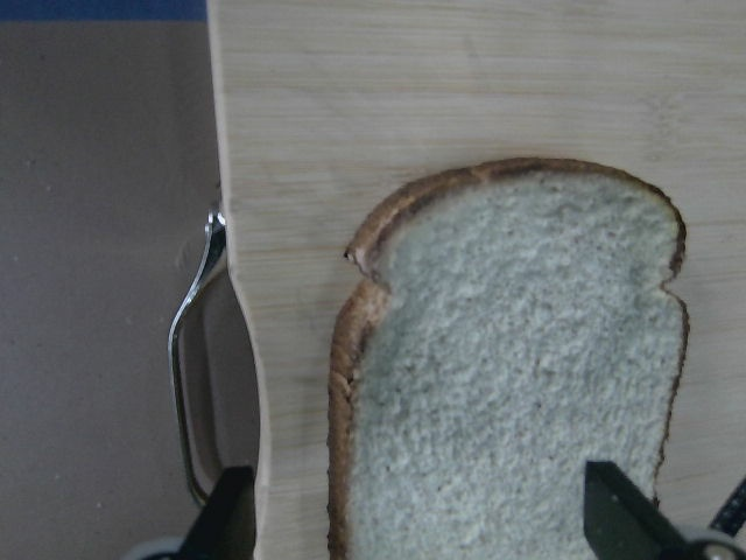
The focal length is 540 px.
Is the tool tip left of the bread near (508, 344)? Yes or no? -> yes
